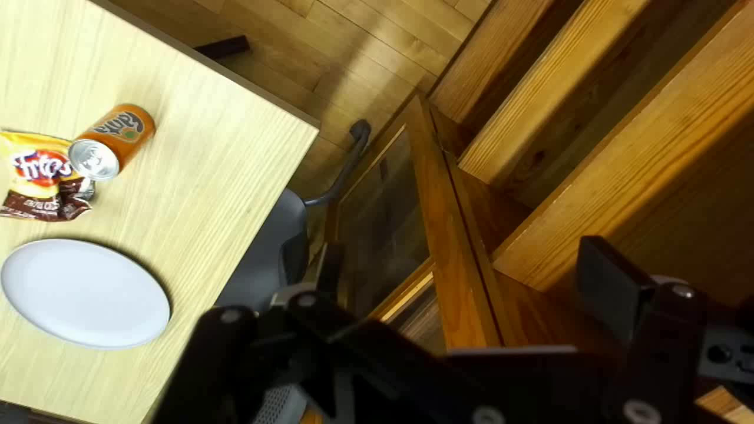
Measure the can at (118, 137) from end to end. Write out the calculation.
Physical span ≈ 11.2 cm
Edge pixels: (77, 171), (148, 114)
Span in the image = sqrt((148 - 77)^2 + (171 - 114)^2) = 91 px
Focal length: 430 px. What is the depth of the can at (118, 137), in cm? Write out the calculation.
Depth = focal length * physical span / span in the image = 430 * 11.2 / 91 = 52.9 cm
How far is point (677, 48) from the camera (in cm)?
78.7
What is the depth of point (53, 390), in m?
0.90
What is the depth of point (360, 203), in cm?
120.8
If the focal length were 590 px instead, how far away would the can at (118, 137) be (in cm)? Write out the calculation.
Depth = focal length * physical span / span in the image = 590 * 11.2 / 91 = 72.6 cm
